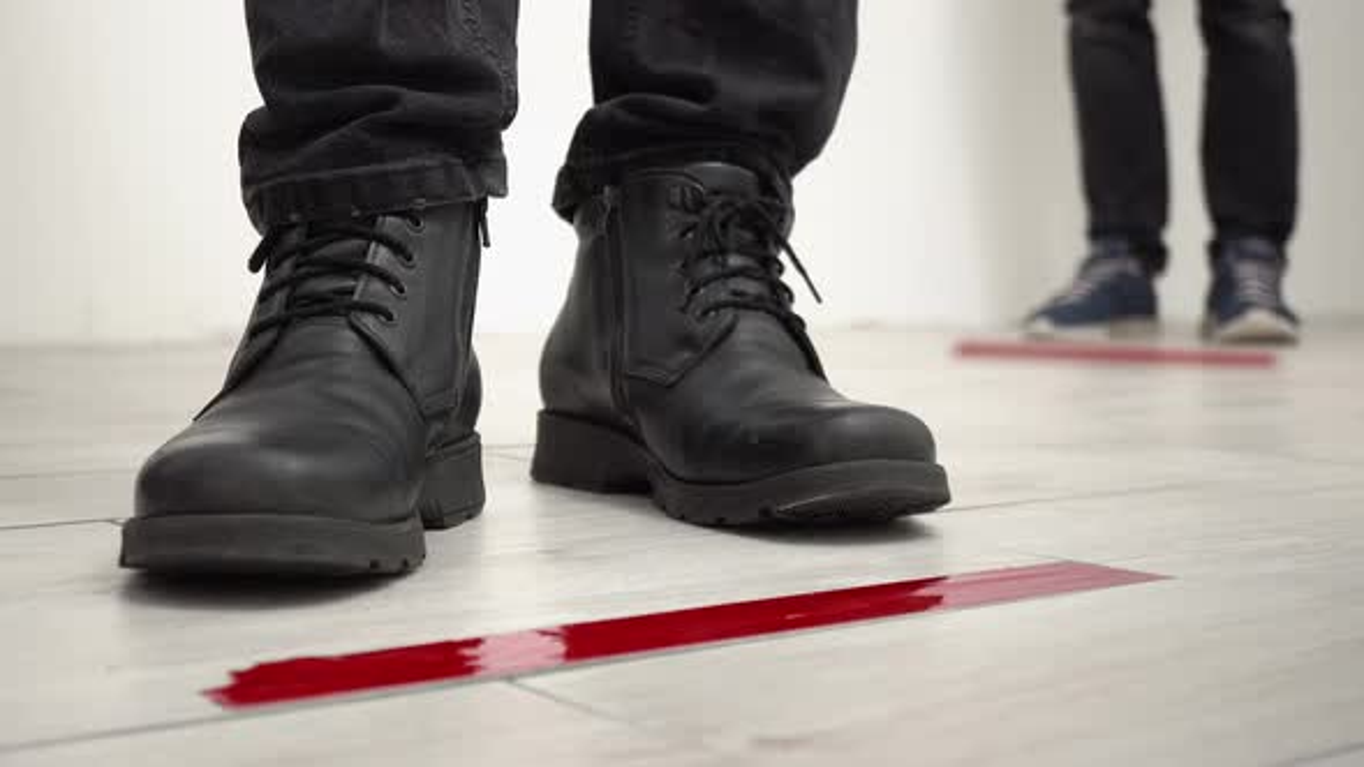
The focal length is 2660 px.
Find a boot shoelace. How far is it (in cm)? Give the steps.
Position in the image: (327, 269)
Opposite edges: (262, 287), (414, 257)
Size in pixels = √((414 − 262)² + (287 − 257)²) = 155 px
Actual size ≈ 6.5 cm
Distance = focal length × actual size / size in pixels = 2660 × 6.5 / 155 = 111.5 cm
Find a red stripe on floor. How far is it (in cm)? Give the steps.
Position in the image: (650, 631)
Opposite edges: (206, 694), (1157, 576)
Size in pixels = √((1157 − 206)² + (694 − 576)²) = 958 px
Actual size ≈ 34.5 cm
Distance = focal length × actual size / size in pixels = 2660 × 34.5 / 958 = 95.8 cm
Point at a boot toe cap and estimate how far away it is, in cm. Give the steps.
Position in the image: (269, 477)
Opposite edges: (139, 474), (408, 483)
Size in pixels = √((408 − 139)² + (483 − 474)²) = 269 px
Actual size ≈ 10.2 cm
Distance = focal length × actual size / size in pixels = 2660 × 10.2 / 269 = 100.9 cm
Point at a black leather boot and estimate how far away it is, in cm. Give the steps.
Position in the image: (713, 368)
Opposite edges: (579, 211), (851, 520)
Size in pixels = √((851 − 579)² + (520 − 211)²) = 412 px
Actual size ≈ 19.0 cm
Distance = focal length × actual size / size in pixels = 2660 × 19.0 / 412 = 122.7 cm
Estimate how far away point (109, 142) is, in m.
2.429
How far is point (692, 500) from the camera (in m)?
1.189
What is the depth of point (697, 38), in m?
1.247
